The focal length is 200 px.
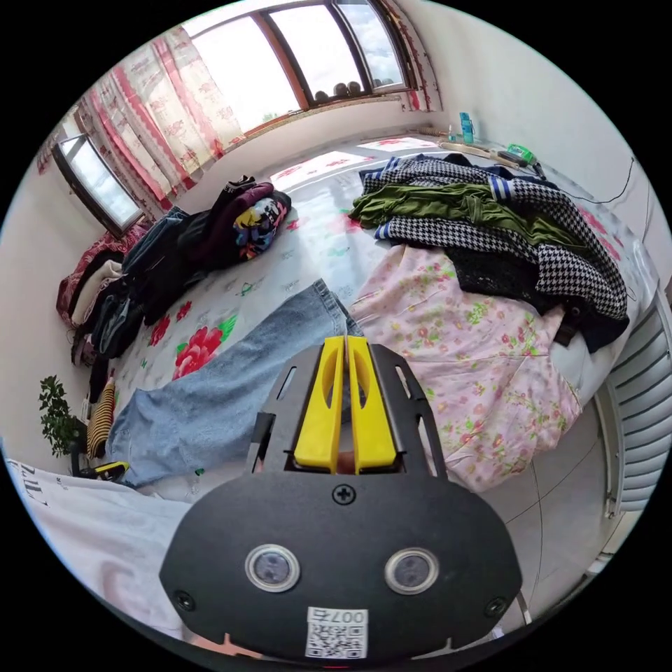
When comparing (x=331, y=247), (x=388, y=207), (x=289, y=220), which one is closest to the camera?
(x=388, y=207)

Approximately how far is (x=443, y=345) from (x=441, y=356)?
1.7cm

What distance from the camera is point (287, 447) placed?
0.06 m

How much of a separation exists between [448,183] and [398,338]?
1.345 ft

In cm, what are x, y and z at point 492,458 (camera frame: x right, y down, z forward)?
(18.2, 13.4, 16.3)

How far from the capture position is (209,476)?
246 mm

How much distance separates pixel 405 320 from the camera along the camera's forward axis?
27.0cm

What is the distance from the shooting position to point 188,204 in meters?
1.09

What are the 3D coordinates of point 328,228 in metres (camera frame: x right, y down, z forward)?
(-0.020, -0.290, 0.453)

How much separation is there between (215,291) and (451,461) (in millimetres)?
630

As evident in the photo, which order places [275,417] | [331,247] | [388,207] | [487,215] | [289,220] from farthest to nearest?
[289,220], [331,247], [388,207], [487,215], [275,417]

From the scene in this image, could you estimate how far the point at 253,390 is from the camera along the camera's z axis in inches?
10.45

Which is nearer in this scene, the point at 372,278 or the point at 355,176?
the point at 372,278

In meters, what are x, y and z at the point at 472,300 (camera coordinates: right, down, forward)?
(0.204, -0.063, 0.250)

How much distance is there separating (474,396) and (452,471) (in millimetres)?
93

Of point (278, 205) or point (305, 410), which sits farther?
point (278, 205)

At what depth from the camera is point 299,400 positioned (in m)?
0.08

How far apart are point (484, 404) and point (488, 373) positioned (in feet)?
0.13

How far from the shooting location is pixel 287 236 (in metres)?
0.49

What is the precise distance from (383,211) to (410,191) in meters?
0.07

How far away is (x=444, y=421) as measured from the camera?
0.20 m

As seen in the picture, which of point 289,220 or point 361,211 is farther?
point 289,220

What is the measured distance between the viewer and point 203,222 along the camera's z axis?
0.44m
